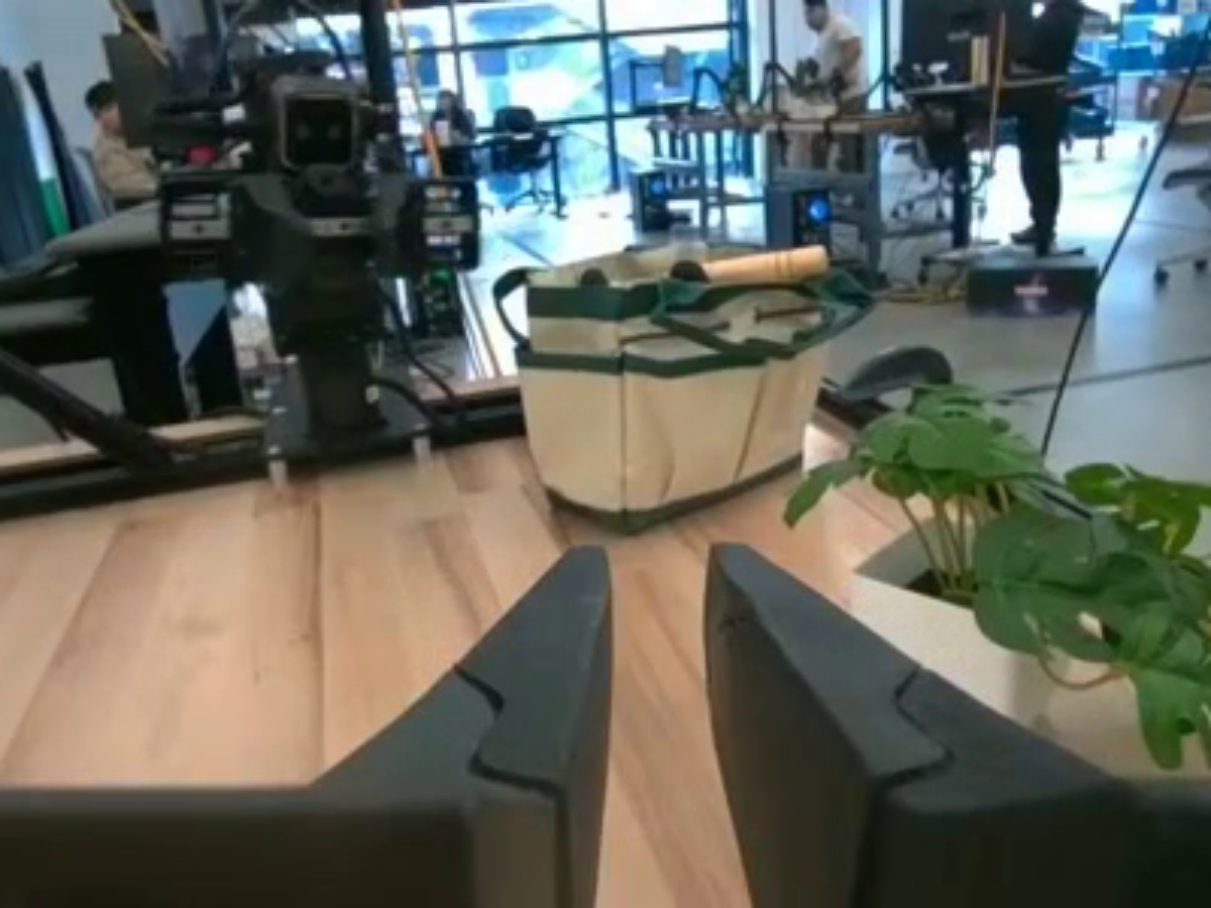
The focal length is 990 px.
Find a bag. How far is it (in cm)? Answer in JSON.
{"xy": [670, 367], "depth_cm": 54.0}
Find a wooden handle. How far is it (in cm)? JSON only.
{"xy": [791, 264], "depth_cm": 58.1}
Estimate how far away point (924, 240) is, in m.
5.256
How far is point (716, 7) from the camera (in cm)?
530.2
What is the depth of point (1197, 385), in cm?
326.6
